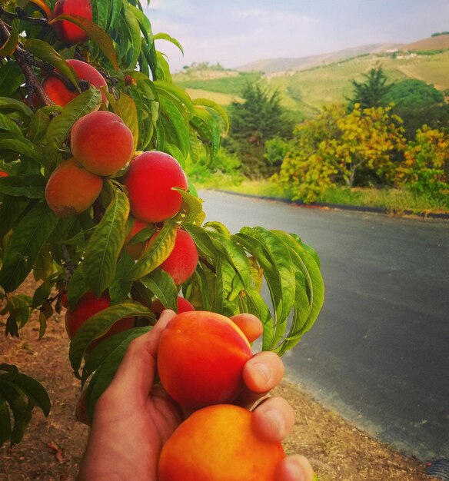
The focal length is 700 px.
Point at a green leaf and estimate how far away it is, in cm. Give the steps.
Pixel: (106, 245)
Endpoints: (94, 293), (121, 191)
Size in pixels = √((121 − 94)² + (293 − 191)²) = 106 px
Actual size ≈ 9.2 cm
Distance from the camera = focal length × actual size ÷ size in pixels = 700 × 9.2 ÷ 106 = 60.8 cm
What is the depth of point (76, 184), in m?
0.641
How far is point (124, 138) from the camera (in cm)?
65.5
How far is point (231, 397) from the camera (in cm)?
58.8
